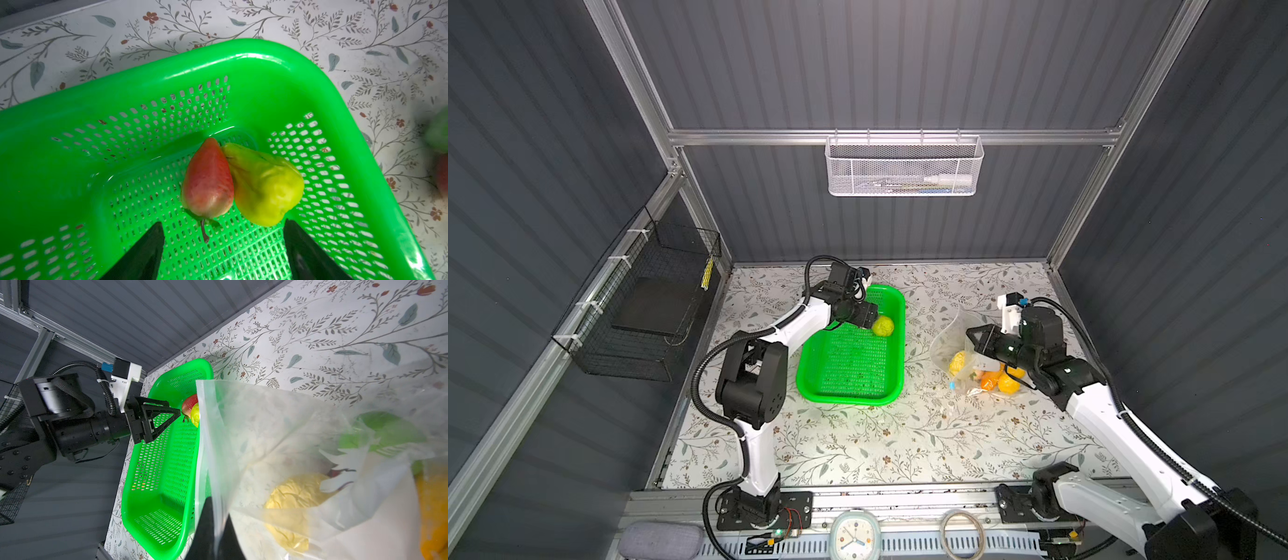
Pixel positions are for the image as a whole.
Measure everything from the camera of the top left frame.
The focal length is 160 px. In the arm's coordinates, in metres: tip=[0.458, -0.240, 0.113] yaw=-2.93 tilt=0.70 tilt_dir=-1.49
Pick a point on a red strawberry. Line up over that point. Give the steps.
Red strawberry: pixel (207, 178)
Where the gripper would land: (217, 216)
Offset right in the picture ≈ -0.009 m
Offset up in the picture ≈ 0.028 m
Picture right, in the arm's axes = (cos(yaw), sin(yaw)) = (cos(-2.93), sin(-2.93)) = (-0.978, -0.210)
Picture up, in the arm's axes = (-sin(yaw), cos(yaw)) = (0.210, -0.978)
Move = offset right × picture right + offset up × picture up = -0.009 × (-0.978, -0.210) + 0.028 × (0.210, -0.978) = (0.015, -0.025) m
New position = tip + move = (0.458, -0.240) + (0.015, -0.025) = (0.473, -0.265) m
Distance to move = √(0.015² + (-0.025)²) = 0.029 m
Lined up to begin with (within 0.02 m)? 0.029 ≥ 0.02, so no
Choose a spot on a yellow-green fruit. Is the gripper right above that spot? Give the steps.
Yellow-green fruit: pixel (264, 187)
Where the gripper would land: (217, 216)
Offset right in the picture ≈ 0.037 m
Offset up in the picture ≈ 0.022 m
Picture right, in the arm's axes = (cos(yaw), sin(yaw)) = (cos(-2.93), sin(-2.93)) = (-0.978, -0.210)
Picture up, in the arm's axes = (-sin(yaw), cos(yaw)) = (0.210, -0.978)
Move = offset right × picture right + offset up × picture up = 0.037 × (-0.978, -0.210) + 0.022 × (0.210, -0.978) = (-0.032, -0.029) m
New position = tip + move = (0.458, -0.240) + (-0.032, -0.029) = (0.426, -0.269) m
Distance to move = √((-0.032)² + (-0.029)²) = 0.043 m
Lined up (within 0.02 m)? 0.043 ≥ 0.02, so no
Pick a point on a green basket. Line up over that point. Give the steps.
Green basket: pixel (242, 60)
Where the gripper would land: (217, 216)
Offset right in the picture ≈ 0.014 m
Offset up in the picture ≈ 0.108 m
Picture right, in the arm's axes = (cos(yaw), sin(yaw)) = (cos(-2.93), sin(-2.93)) = (-0.978, -0.210)
Picture up, in the arm's axes = (-sin(yaw), cos(yaw)) = (0.210, -0.978)
Move = offset right × picture right + offset up × picture up = 0.014 × (-0.978, -0.210) + 0.108 × (0.210, -0.978) = (0.009, -0.109) m
New position = tip + move = (0.458, -0.240) + (0.009, -0.109) = (0.467, -0.349) m
Distance to move = √(0.009² + (-0.109)²) = 0.109 m
Lined up to begin with (within 0.02 m)? 0.109 ≥ 0.02, so no
